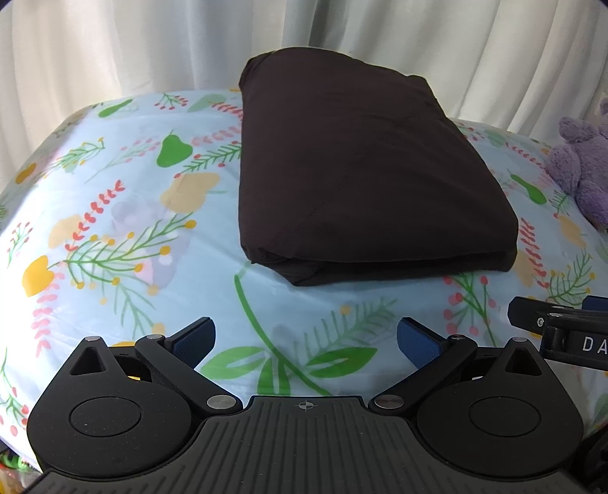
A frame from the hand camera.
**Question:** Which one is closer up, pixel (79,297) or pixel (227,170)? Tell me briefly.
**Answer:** Should be pixel (79,297).

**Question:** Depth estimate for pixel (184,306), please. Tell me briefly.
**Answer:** 23.8 centimeters from the camera.

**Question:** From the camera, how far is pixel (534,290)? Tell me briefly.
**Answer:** Roughly 26.5 centimeters.

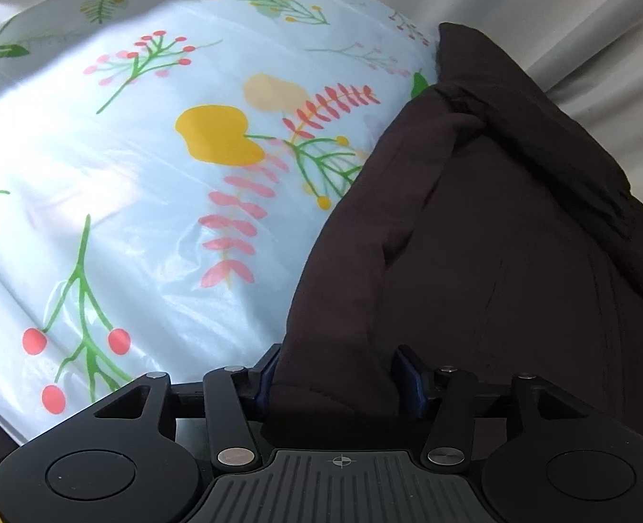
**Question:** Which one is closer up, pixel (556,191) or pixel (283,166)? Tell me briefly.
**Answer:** Should be pixel (283,166).

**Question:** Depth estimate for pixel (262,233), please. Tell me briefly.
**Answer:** 19.7 centimeters from the camera.

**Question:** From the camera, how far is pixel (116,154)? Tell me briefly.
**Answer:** Roughly 18.3 centimeters.

